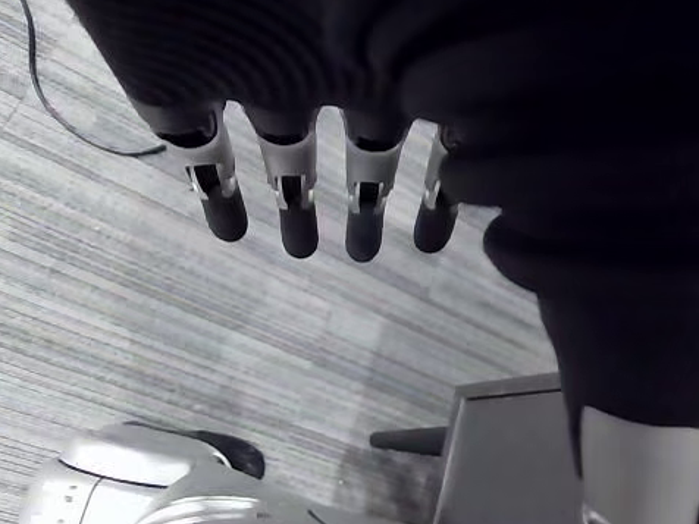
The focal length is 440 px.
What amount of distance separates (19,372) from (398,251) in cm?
54.9

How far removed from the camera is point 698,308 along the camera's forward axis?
4.6 cm

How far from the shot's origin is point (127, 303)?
617mm

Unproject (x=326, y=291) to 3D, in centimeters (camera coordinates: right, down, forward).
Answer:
(-3.5, 4.8, 70.8)

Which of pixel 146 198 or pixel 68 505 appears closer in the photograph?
pixel 68 505

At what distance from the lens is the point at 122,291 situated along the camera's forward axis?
62.0 cm

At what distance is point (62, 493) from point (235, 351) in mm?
426

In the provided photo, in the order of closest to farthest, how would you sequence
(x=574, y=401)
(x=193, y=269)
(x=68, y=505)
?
(x=574, y=401), (x=68, y=505), (x=193, y=269)

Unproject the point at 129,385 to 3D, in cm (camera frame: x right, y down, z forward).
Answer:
(-28.6, 16.3, 59.0)

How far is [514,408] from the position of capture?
1.237 feet

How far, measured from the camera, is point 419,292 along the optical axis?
2.527 ft

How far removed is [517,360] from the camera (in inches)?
32.16

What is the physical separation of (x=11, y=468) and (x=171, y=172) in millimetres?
425

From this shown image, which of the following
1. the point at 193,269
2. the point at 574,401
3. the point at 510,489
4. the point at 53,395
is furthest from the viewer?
the point at 193,269

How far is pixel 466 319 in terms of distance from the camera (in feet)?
2.611

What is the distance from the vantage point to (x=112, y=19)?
7.0 cm

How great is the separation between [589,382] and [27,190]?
2.350 ft

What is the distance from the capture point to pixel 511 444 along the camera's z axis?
0.362m

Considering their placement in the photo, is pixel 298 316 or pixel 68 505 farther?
pixel 298 316

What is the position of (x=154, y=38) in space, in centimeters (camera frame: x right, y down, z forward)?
(-2.8, -3.2, 7.2)

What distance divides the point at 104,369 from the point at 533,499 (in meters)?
0.532

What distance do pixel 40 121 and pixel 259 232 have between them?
0.307m
